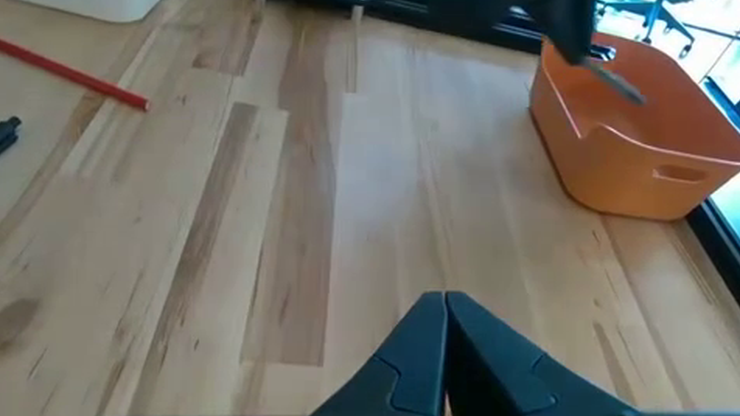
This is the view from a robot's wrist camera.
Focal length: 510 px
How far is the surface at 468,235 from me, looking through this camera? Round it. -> Around 36 cm
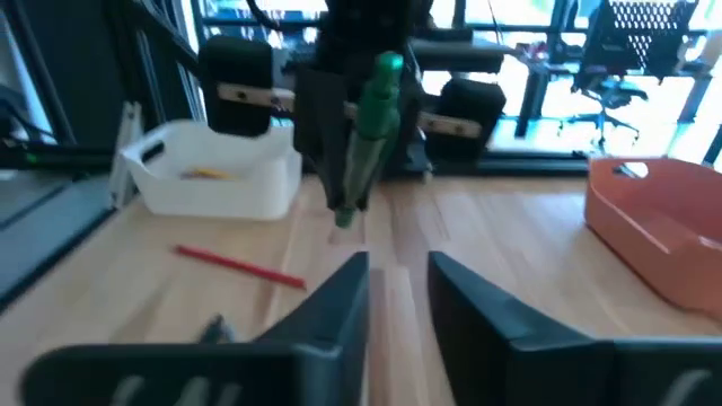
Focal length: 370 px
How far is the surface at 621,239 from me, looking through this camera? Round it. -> Around 39 cm
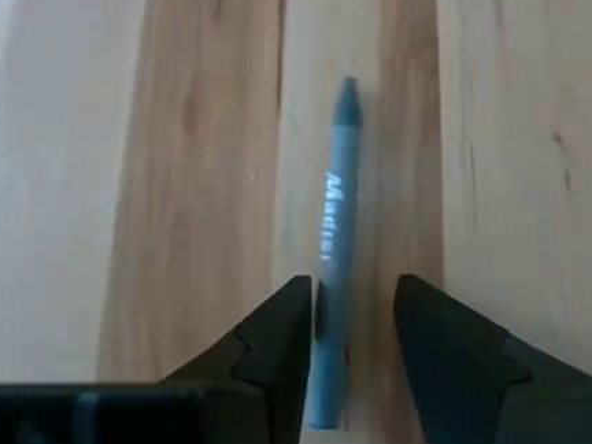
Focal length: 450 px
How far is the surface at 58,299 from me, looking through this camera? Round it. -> Around 12 cm
